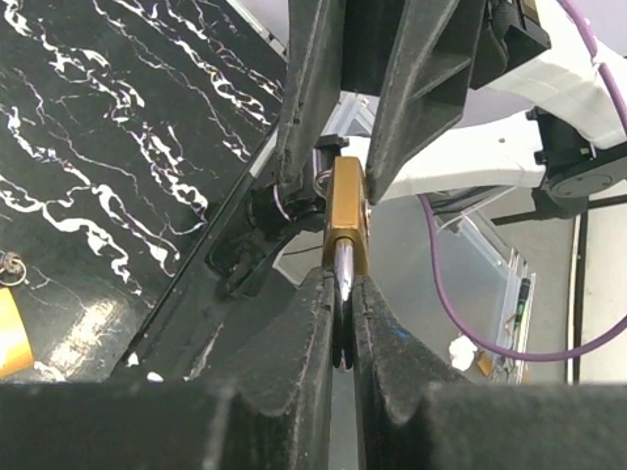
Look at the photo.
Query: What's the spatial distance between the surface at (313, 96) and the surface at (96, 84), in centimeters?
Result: 45.8
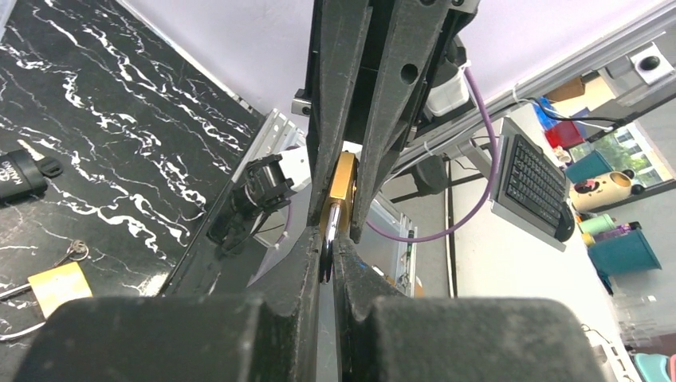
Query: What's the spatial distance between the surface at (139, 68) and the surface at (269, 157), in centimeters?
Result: 31.5
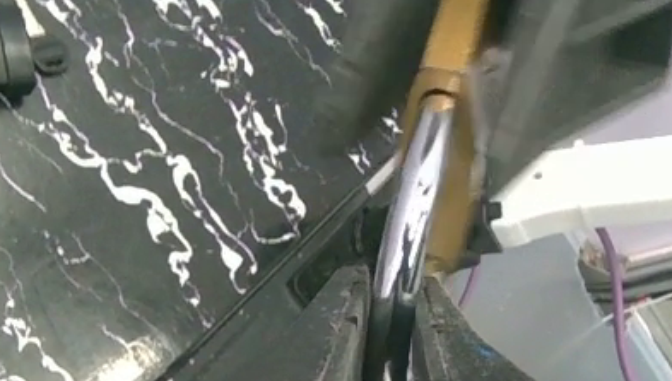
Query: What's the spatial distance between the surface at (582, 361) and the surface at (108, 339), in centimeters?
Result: 52.7
